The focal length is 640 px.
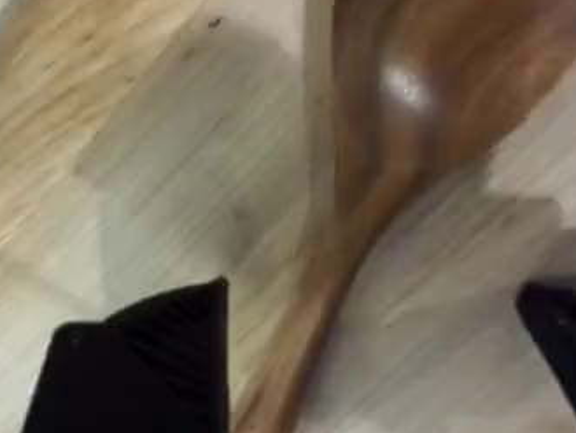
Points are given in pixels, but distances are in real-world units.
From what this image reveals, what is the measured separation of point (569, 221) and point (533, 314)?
0.104ft

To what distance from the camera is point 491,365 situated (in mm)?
226

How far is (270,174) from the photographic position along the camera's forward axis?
0.656ft

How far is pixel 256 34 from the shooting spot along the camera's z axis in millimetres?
185

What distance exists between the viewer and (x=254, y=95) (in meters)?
0.191

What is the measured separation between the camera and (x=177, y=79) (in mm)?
189

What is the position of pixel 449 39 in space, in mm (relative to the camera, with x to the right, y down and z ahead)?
(43, -47, 179)

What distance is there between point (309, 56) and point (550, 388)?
14.2 cm

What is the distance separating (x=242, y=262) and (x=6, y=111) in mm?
88

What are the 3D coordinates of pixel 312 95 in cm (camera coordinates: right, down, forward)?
(0.7, -3.5, 19.1)

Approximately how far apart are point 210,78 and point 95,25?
0.119 ft

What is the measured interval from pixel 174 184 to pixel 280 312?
5.7cm

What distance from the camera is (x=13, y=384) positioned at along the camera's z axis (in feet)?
0.753

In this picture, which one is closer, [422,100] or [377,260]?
[422,100]

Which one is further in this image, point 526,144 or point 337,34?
point 526,144

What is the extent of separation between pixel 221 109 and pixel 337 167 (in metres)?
0.039

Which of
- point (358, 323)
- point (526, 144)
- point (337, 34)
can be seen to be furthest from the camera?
point (358, 323)

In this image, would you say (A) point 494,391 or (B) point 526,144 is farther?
(A) point 494,391

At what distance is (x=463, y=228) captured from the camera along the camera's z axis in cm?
20.7

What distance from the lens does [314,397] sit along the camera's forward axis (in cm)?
23.1

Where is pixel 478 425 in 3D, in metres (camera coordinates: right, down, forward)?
(0.069, 0.076, 0.235)

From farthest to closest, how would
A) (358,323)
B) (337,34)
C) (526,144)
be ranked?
(358,323)
(526,144)
(337,34)

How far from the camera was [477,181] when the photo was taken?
20.1cm
